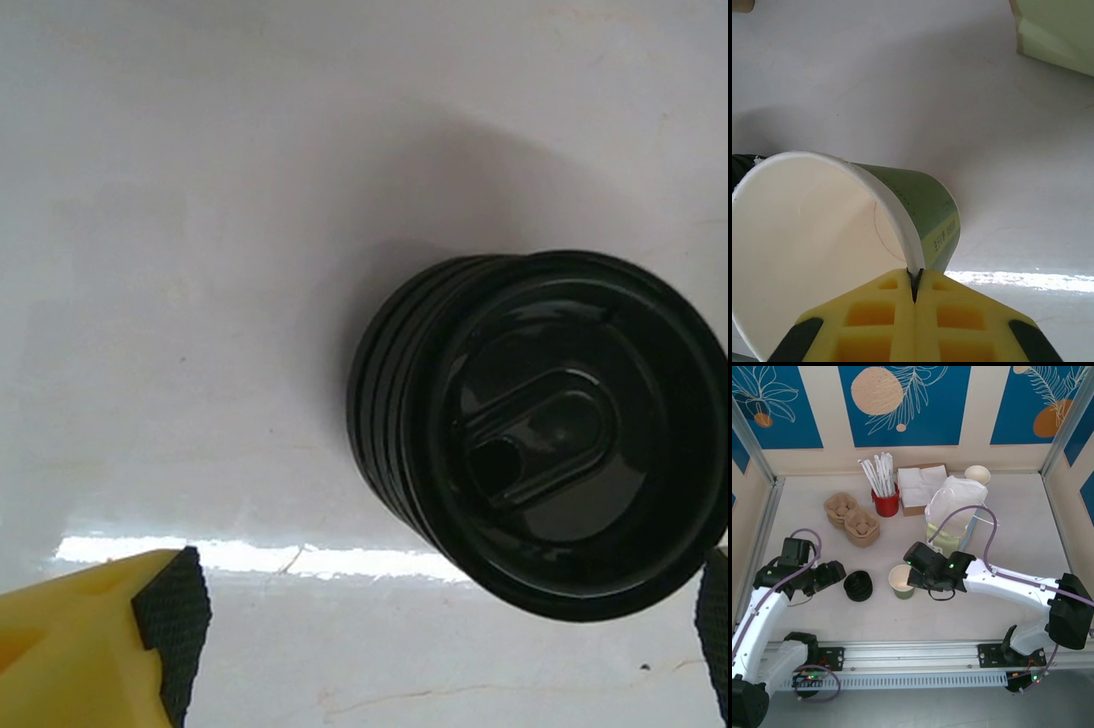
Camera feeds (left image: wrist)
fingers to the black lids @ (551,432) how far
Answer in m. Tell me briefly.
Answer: The black lids @ (551,432) sits 0.109 m from the gripper's fingertips.
